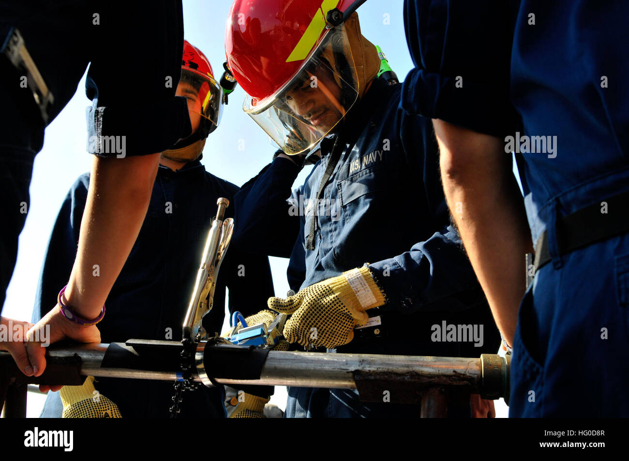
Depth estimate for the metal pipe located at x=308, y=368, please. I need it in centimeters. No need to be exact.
141 cm.
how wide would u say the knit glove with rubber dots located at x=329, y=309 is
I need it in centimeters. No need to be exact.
12 cm.
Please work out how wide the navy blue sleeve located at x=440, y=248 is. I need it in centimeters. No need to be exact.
17 cm.
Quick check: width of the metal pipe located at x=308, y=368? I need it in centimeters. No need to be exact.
5 cm.
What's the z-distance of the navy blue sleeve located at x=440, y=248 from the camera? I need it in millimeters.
1664 mm.
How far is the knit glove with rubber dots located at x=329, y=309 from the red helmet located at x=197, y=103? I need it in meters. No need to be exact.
0.98 m.
